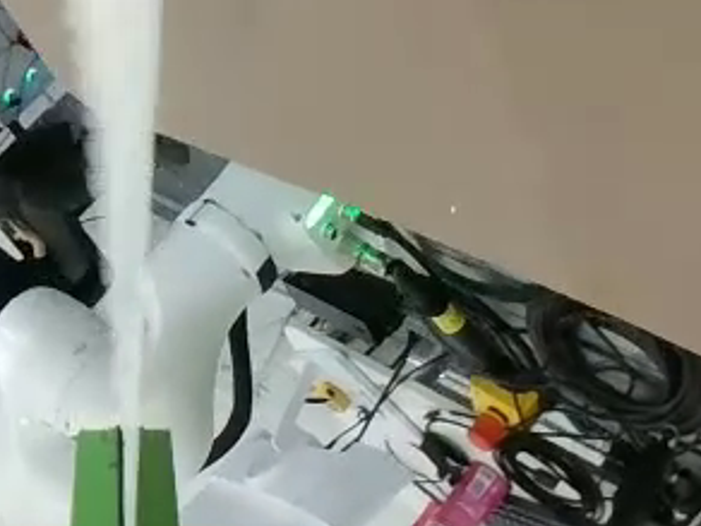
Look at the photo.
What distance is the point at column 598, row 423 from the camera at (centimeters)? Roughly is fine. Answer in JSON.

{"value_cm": 91}

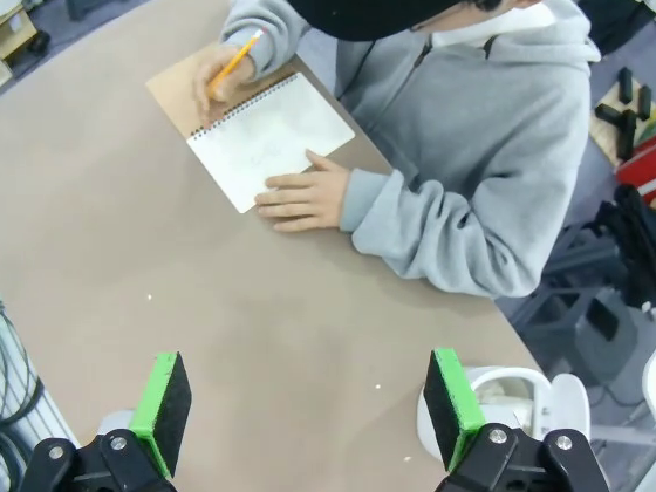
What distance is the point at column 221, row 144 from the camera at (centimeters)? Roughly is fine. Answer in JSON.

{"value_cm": 60}

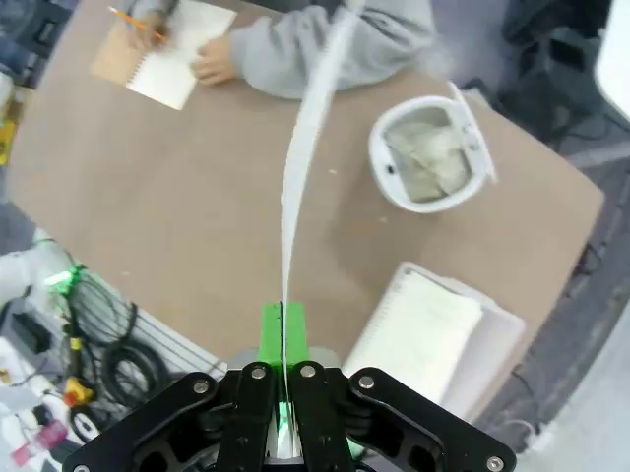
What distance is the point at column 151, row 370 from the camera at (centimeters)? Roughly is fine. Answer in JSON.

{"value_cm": 79}

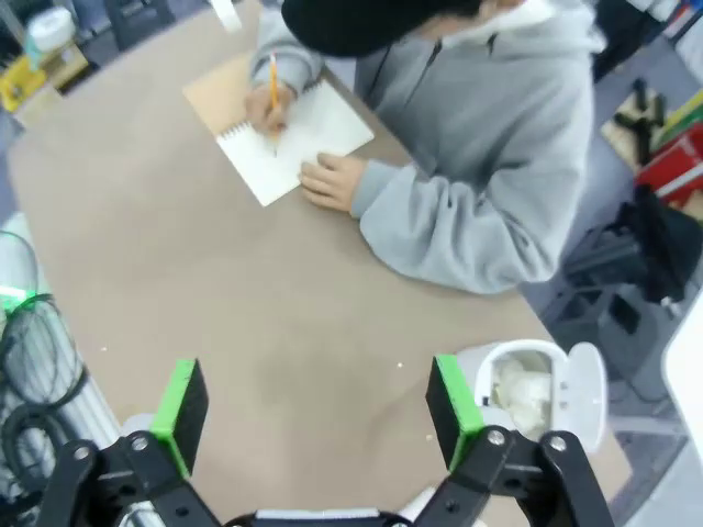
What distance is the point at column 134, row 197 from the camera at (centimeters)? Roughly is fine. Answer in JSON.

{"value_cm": 56}

